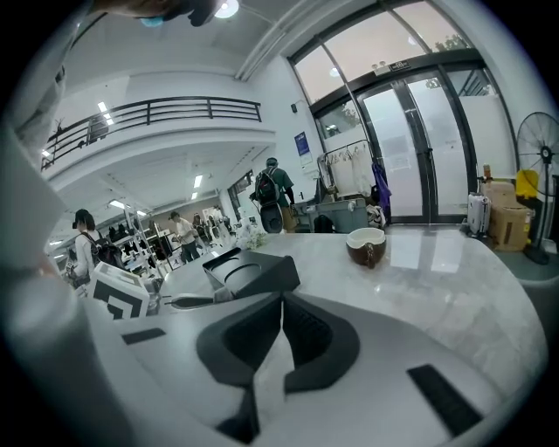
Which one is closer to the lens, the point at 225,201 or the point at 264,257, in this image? the point at 264,257
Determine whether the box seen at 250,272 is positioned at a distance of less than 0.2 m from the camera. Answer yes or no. no
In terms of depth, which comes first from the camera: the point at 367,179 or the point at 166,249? the point at 367,179
